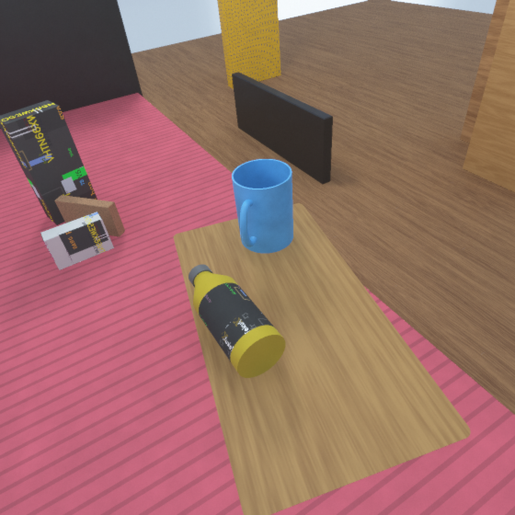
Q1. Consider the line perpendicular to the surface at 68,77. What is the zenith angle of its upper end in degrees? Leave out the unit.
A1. 90

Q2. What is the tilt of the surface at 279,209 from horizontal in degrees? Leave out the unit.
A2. 90

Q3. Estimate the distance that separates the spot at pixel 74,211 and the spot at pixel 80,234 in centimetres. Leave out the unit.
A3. 7.9

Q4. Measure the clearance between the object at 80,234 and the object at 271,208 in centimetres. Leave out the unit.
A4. 20.0

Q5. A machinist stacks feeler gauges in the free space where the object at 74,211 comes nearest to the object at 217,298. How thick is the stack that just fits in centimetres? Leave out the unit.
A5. 19.6

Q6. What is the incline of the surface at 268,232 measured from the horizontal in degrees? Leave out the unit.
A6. 89

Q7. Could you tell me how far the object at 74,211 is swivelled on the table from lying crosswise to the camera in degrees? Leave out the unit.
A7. 19

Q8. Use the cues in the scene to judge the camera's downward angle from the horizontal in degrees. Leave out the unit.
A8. 41

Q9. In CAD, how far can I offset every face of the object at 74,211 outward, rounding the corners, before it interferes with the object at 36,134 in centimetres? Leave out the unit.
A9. 2.0

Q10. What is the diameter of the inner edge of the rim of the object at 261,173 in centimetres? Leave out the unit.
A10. 7.8

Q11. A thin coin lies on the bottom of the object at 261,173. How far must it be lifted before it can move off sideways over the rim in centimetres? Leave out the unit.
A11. 10.5

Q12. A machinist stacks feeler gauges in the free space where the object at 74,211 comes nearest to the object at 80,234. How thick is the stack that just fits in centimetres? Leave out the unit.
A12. 1.1

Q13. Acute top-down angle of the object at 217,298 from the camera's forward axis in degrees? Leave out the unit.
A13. 27

